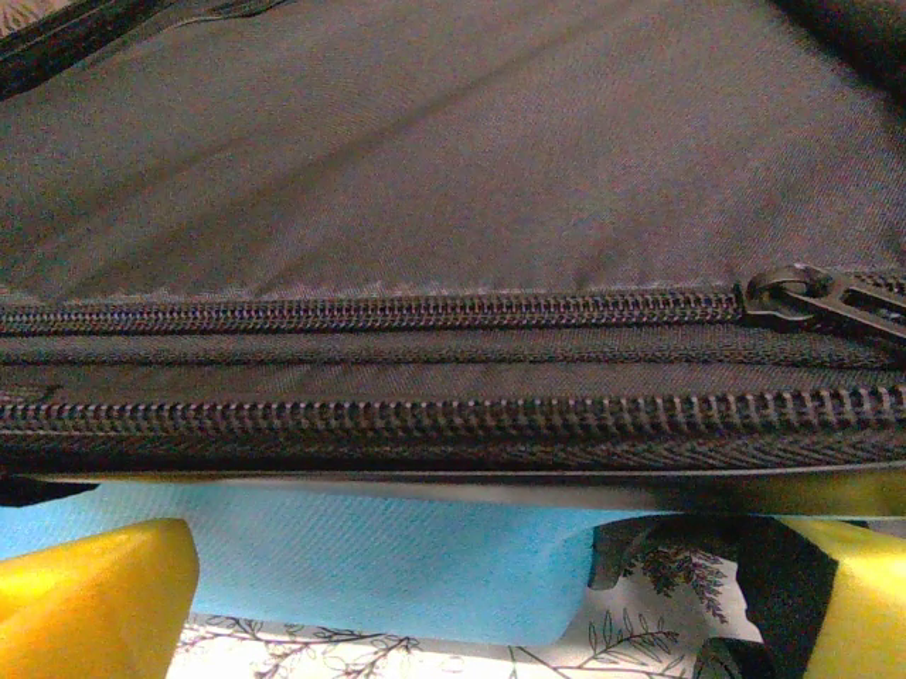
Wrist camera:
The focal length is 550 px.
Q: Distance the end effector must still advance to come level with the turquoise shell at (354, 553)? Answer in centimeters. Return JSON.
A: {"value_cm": 0.9}
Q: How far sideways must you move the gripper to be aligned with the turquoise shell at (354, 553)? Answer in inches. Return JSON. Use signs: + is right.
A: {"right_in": -0.9}
